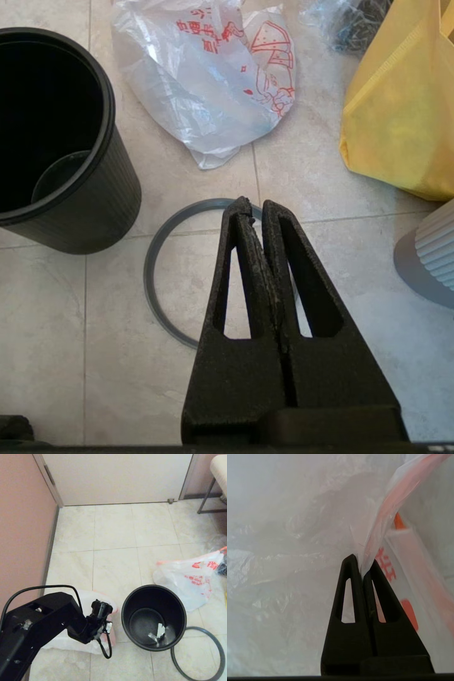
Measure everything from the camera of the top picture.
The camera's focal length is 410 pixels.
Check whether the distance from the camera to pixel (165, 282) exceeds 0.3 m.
Yes.
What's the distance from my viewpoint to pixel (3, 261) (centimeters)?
65.6 cm or so.
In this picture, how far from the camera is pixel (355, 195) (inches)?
Pixel (355, 195) sits about 26.6 in away.
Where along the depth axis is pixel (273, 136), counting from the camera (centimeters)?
It's roughly 70.5 cm from the lens.
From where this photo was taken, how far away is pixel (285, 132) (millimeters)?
Somewhere near 706 mm.
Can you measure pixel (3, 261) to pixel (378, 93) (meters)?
Best guess: 0.645 m.
